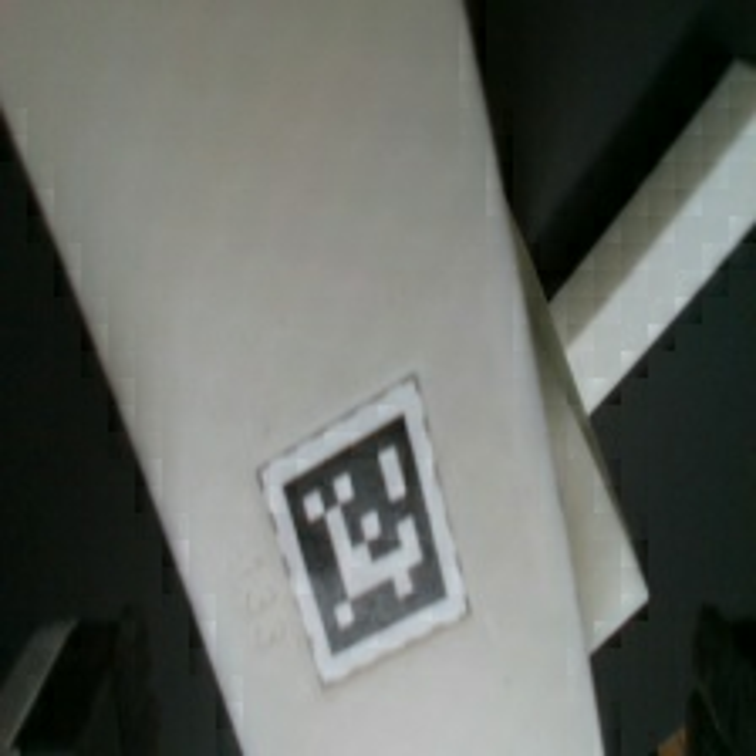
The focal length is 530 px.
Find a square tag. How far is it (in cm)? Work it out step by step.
Pixel: (359, 511)
Endpoints: (285, 554), (445, 512)
Size in the image = √((445 - 285)² + (554 - 512)²) = 165 px
Real size ≈ 2.5 cm
Depth = focal length × real size / size in the image = 530 × 2.5 / 165 = 8.0 cm
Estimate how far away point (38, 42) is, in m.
0.07
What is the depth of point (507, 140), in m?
0.23
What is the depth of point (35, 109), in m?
0.07
